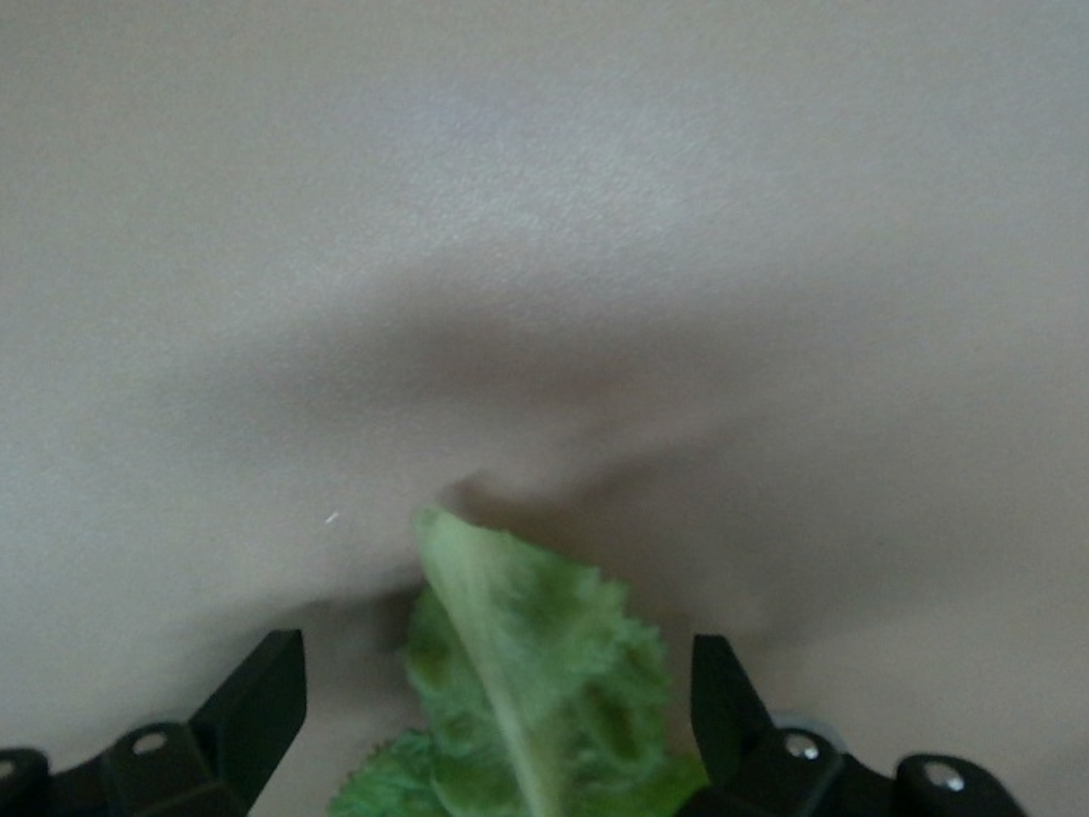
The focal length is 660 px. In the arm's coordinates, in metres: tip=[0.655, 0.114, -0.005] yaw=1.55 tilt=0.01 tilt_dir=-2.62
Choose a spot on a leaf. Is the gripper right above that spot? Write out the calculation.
Leaf: pixel (528, 683)
Spot straight below the gripper: (505, 650)
Offset right in the image ~ 0.006 m
Offset up in the image ~ 0.000 m
Image right, in the arm's axes = (cos(yaw), sin(yaw)) = (cos(1.55), sin(1.55)) = (0.021, 1.000)
Image up, in the arm's axes = (-sin(yaw), cos(yaw)) = (-1.000, 0.021)
Move = offset right * image right + offset up * image up = 0.006 * (0.021, 1.000) + 0.000 * (-1.000, 0.021) = (0.000, 0.006) m
New position = tip + move = (0.655, 0.114) + (0.000, 0.006) = (0.655, 0.120) m
Length of the move = sqrt(0.000**2 + 0.006**2) = 0.006 m
Lined up (within 0.02 m)? 0.006 < 0.02, so yes
